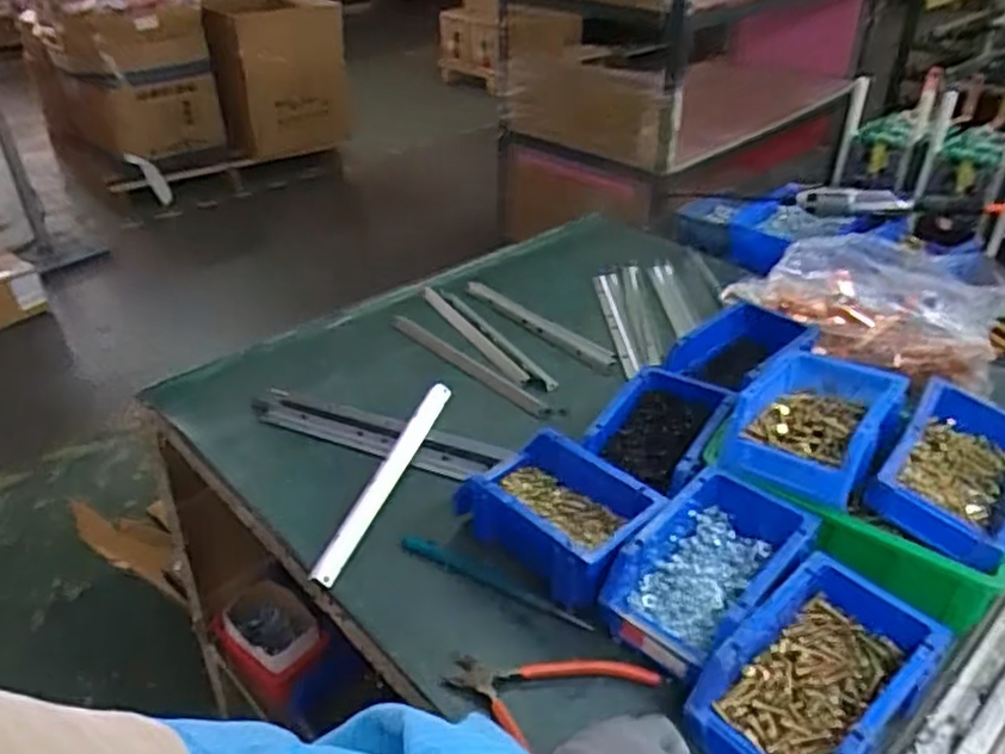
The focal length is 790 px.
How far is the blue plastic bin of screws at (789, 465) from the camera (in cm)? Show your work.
Opposite edges: (739, 396), (880, 446)
Real size parallel to the image plane ≈ 13.0 cm
Size in pixels = sqrt((880 - 739)^2 + (446 - 396)^2) = 150 px
Distance from the camera = focal length * real size / size in pixels = 790 * 13.0 / 150 = 68.5 cm
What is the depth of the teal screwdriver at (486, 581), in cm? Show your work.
Opposite edges: (402, 540), (595, 628)
Real size parallel to the image plane ≈ 17.9 cm
Size in pixels = sqrt((595 - 402)^2 + (628 - 540)^2) = 212 px
Distance from the camera = focal length * real size / size in pixels = 790 * 17.9 / 212 = 66.7 cm
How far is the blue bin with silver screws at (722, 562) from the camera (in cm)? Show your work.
Opposite edges: (769, 493), (628, 647)
Real size parallel to the image plane ≈ 16.5 cm
Size in pixels = sqrt((769 - 628)^2 + (647 - 493)^2) = 209 px
Distance from the camera = focal length * real size / size in pixels = 790 * 16.5 / 209 = 62.4 cm
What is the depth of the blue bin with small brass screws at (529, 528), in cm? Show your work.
Opposite edges: (462, 483), (602, 583)
Real size parallel to the image plane ≈ 14.9 cm
Size in pixels = sqrt((602 - 462)^2 + (583 - 483)^2) = 172 px
Distance from the camera = focal length * real size / size in pixels = 790 * 14.9 / 172 = 68.4 cm
